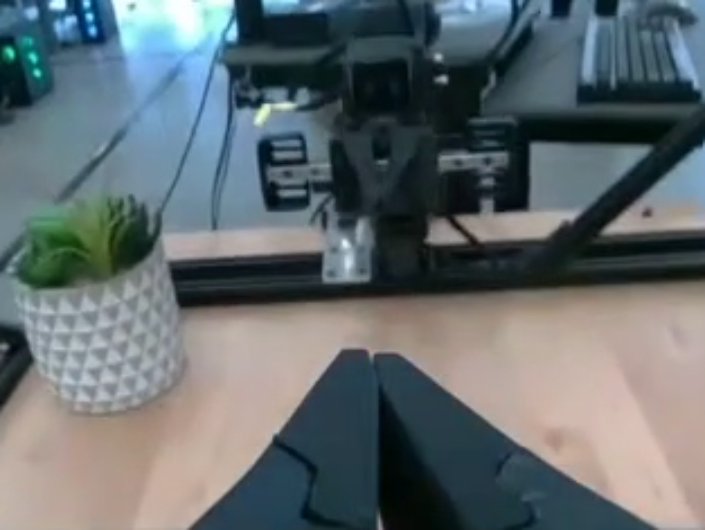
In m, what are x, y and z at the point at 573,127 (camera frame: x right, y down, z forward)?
(0.289, -0.181, 0.974)

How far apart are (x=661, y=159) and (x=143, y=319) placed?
47.1 cm

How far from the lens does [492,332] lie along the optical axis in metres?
0.659

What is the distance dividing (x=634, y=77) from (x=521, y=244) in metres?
0.374

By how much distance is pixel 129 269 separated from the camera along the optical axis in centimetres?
55.3

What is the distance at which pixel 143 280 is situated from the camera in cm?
56.5

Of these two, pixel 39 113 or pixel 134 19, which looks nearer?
pixel 39 113

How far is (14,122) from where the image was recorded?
13.137 ft

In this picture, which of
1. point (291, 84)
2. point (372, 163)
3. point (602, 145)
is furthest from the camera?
point (291, 84)

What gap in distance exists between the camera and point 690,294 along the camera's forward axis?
2.268 ft

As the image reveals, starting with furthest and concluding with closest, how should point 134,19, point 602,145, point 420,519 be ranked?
1. point 134,19
2. point 602,145
3. point 420,519

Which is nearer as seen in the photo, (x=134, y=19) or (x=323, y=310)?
(x=323, y=310)

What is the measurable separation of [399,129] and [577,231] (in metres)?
0.274

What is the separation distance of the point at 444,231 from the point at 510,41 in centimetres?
41.4

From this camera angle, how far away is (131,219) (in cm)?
57.9

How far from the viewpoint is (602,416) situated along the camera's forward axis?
1.823 ft

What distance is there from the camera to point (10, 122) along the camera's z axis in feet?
13.145

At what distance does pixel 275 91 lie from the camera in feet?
3.756

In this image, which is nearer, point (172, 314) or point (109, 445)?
point (109, 445)

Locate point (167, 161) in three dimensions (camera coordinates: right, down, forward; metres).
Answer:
(-0.850, -0.476, 3.309)

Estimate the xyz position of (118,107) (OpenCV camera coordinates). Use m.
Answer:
(-1.325, -0.891, 4.050)

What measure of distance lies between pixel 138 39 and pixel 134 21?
257mm

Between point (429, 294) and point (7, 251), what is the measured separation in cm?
232.4
